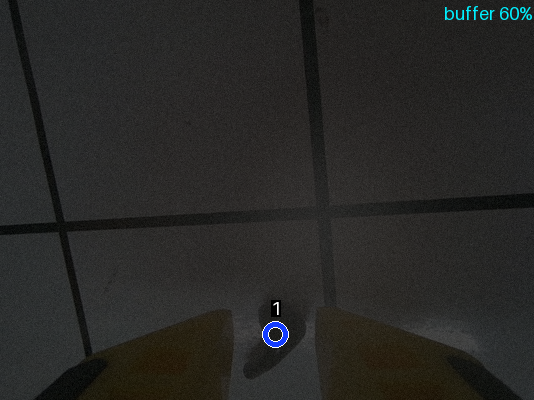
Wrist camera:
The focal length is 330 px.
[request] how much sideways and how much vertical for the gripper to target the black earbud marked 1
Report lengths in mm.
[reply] right: 1 millimeter, then down: 13 millimeters
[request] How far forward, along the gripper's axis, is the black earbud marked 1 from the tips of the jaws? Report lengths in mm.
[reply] around 8 millimeters
